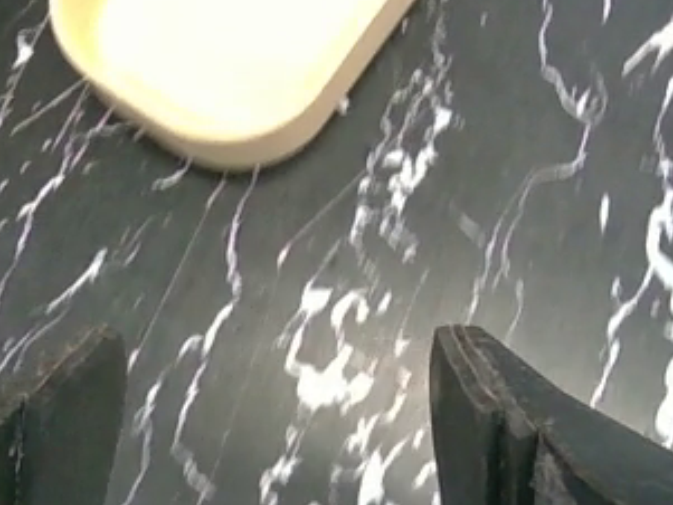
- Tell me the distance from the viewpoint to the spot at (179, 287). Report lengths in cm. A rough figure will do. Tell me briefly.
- The z-distance from the camera to the spot at (179, 287) is 31 cm.
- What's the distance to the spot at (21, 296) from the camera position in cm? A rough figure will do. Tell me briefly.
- The z-distance from the camera to the spot at (21, 296) is 31 cm.
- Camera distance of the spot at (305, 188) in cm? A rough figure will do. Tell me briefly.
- The z-distance from the camera to the spot at (305, 188) is 32 cm.
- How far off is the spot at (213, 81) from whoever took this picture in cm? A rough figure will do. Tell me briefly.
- From the viewpoint of this photo, the spot at (213, 81) is 32 cm away.
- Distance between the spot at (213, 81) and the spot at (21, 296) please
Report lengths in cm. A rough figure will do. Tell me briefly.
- Measured point to point, the spot at (213, 81) and the spot at (21, 296) are 10 cm apart.
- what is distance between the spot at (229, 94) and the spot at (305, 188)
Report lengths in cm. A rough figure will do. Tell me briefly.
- The real-world distance between the spot at (229, 94) and the spot at (305, 188) is approximately 4 cm.
